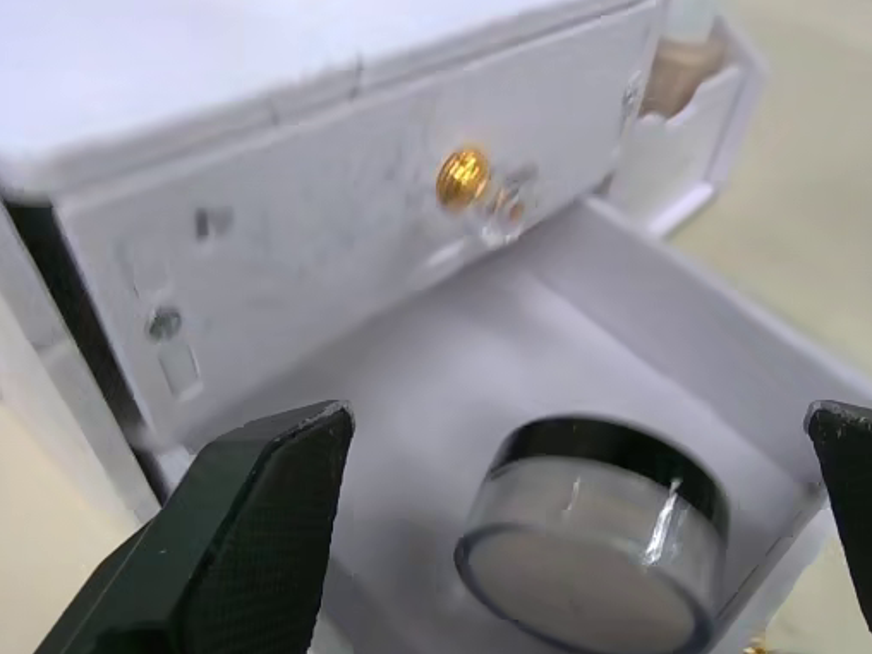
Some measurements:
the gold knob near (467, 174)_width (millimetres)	15
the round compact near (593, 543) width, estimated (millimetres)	52
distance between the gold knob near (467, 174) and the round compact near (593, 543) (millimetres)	85
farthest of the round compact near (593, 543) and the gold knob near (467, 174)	gold knob
